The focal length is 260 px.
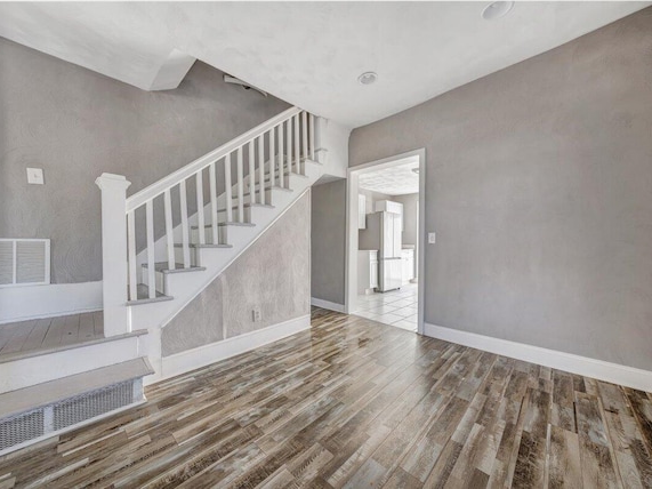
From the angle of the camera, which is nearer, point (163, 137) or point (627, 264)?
point (627, 264)

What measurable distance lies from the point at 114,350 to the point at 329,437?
1.50m

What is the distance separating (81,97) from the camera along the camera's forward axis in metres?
2.30

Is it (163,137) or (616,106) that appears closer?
(616,106)

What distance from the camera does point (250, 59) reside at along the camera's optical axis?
2.22 m

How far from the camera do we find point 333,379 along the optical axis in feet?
6.71

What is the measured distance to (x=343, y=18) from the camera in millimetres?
1828

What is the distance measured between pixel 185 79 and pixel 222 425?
3400mm

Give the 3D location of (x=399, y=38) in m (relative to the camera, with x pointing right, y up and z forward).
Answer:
(0.56, 1.58, 2.01)

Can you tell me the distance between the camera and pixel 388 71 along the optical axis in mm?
2417

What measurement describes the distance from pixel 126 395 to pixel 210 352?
705mm

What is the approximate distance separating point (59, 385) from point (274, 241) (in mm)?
1865

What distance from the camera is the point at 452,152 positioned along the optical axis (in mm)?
2812

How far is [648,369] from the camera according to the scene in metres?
1.91

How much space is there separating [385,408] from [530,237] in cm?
194

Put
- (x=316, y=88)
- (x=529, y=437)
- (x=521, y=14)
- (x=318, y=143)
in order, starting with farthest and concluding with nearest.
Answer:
(x=318, y=143) > (x=316, y=88) > (x=521, y=14) > (x=529, y=437)

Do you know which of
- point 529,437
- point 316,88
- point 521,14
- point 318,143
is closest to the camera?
point 529,437

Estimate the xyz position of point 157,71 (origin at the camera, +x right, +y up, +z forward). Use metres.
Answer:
(-1.54, 1.57, 2.36)

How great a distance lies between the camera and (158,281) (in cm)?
218

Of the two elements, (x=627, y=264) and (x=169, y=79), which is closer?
(x=627, y=264)

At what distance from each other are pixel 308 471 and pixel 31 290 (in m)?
2.54

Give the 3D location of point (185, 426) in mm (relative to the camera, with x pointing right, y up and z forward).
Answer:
(-827, -1070, 1528)

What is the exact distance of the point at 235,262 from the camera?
2.52 metres
